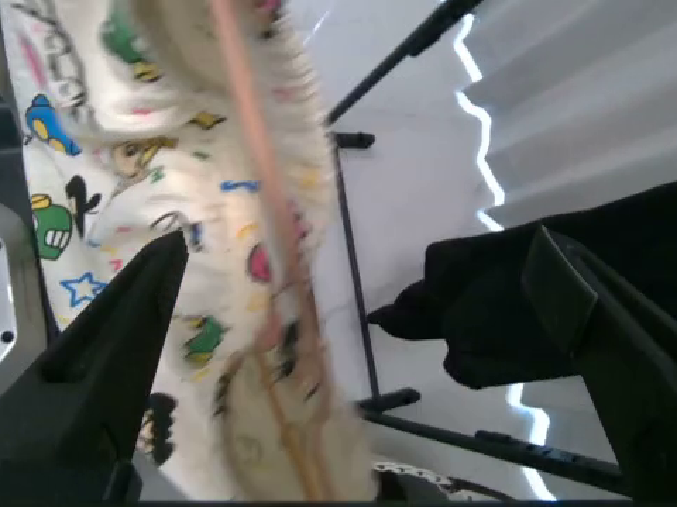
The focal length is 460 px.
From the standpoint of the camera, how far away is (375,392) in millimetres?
1224

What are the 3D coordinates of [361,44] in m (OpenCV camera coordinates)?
(0.070, -0.631, 1.366)

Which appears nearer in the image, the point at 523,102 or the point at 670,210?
the point at 670,210

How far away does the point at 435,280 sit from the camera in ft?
2.622

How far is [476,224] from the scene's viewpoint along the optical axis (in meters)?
1.473

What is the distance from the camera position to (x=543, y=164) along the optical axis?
1.350 m

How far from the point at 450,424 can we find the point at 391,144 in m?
0.830

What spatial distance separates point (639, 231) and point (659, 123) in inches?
29.82

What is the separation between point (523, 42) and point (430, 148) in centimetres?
39.8

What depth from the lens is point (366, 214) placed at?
1296 millimetres

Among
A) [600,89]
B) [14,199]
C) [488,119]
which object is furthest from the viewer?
[488,119]

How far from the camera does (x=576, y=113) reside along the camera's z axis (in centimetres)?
123.7

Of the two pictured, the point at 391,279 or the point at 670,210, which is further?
the point at 391,279

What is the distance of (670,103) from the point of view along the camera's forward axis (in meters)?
1.041

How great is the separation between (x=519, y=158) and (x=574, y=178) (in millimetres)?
202

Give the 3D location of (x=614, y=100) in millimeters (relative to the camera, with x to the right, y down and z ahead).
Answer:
(690, -383, 1147)

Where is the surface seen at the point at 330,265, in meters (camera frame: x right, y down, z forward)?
(-0.021, 0.033, 1.226)

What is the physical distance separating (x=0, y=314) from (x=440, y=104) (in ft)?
4.608

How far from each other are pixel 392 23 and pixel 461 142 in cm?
43.7

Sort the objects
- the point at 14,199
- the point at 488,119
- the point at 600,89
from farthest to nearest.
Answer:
the point at 488,119 → the point at 600,89 → the point at 14,199

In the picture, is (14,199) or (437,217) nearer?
(14,199)

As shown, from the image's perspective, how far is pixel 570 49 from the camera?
4.017 feet

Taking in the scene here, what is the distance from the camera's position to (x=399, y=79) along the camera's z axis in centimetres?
141.6
